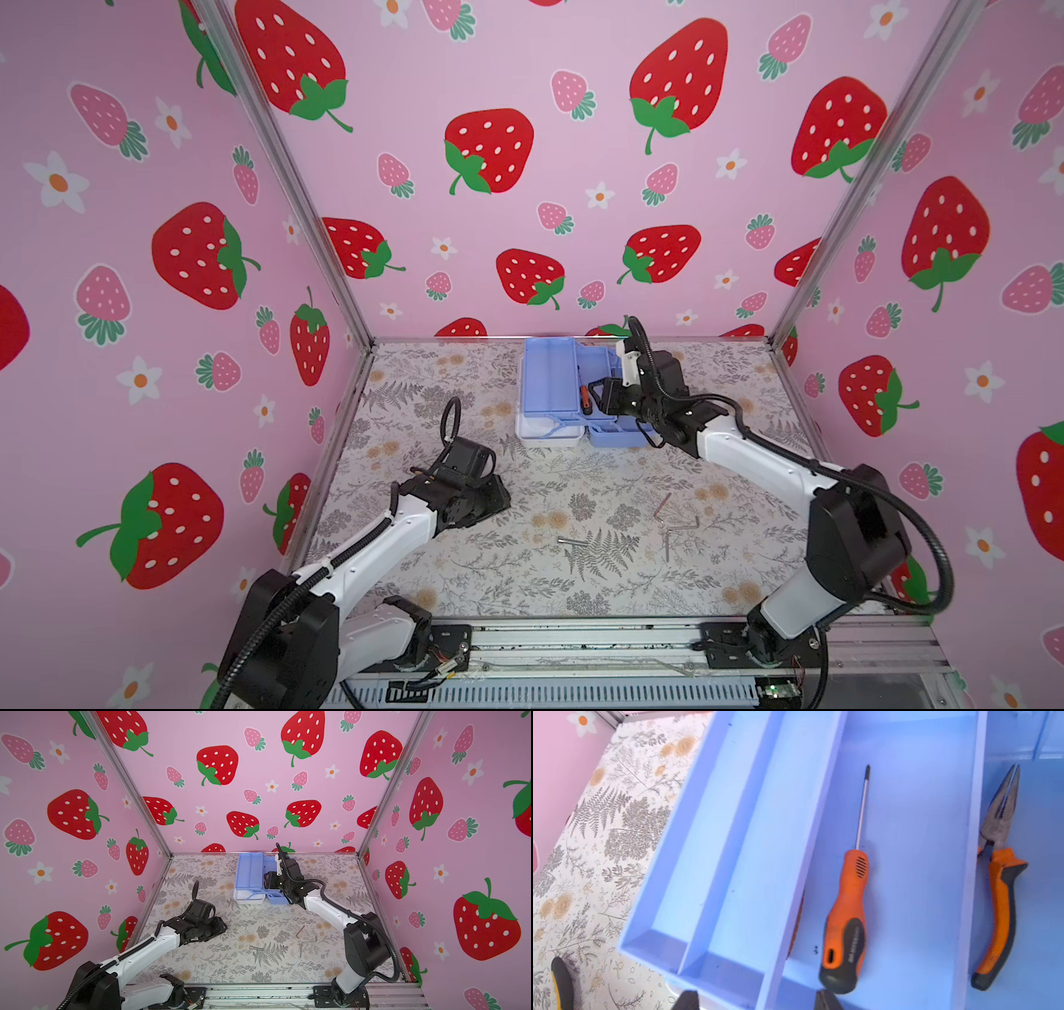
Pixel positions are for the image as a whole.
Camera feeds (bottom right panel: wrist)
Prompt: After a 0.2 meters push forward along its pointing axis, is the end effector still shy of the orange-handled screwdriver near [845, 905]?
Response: No.

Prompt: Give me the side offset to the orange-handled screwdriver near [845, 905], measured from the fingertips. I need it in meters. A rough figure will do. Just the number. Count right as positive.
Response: 0.06

